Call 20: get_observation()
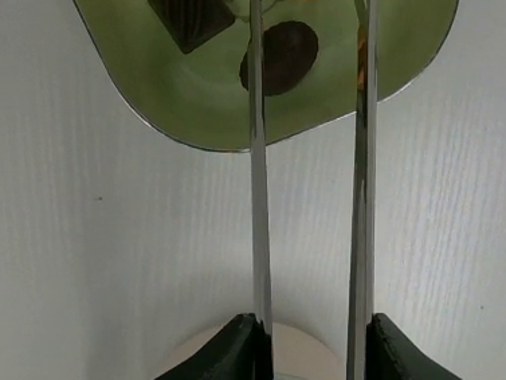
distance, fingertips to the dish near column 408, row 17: 14.6 cm
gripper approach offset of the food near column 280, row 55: 13.1 cm
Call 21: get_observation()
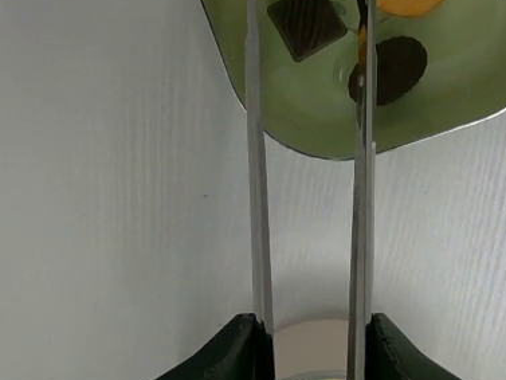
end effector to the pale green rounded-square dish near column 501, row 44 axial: 13.8 cm
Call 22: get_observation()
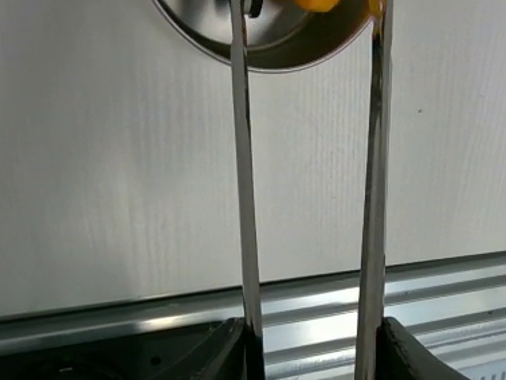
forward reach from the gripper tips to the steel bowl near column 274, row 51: 17.3 cm
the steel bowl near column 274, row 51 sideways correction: 2.0 cm to the left
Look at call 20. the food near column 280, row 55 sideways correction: 1.4 cm to the left
